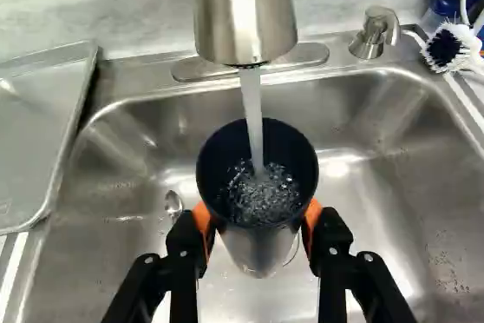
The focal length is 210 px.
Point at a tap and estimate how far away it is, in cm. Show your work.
Location: (245, 21)
Edges: (195, 6), (291, 4)
Size in the image = √((291 - 195)² + (6 - 4)²) = 96 px
Actual size ≈ 4.5 cm
Distance from the camera = focal length × actual size / size in the image = 210 × 4.5 / 96 = 9.8 cm
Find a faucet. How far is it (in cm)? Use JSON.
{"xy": [361, 49], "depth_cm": 33.1}
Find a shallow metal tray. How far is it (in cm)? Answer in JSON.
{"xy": [27, 99], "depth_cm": 32.4}
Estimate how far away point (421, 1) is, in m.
0.354
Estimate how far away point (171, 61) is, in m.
0.359
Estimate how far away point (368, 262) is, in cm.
11.5
